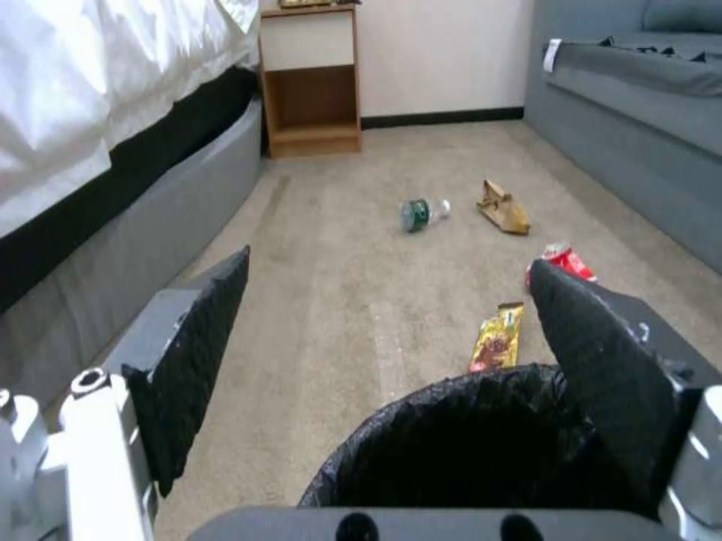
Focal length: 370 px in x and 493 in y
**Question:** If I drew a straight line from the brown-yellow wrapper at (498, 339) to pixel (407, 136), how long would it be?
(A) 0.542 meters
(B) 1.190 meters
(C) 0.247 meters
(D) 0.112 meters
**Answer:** (B)

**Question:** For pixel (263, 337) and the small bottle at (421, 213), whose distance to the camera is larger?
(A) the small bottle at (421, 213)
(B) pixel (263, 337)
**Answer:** (A)

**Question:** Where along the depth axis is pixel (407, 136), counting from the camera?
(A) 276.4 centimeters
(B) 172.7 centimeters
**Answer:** (B)

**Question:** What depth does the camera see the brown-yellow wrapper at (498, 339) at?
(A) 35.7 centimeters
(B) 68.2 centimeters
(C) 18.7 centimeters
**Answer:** (B)

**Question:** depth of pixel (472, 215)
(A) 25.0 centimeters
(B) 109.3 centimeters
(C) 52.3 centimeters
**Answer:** (B)

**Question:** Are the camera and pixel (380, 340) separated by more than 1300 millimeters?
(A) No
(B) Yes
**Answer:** (A)

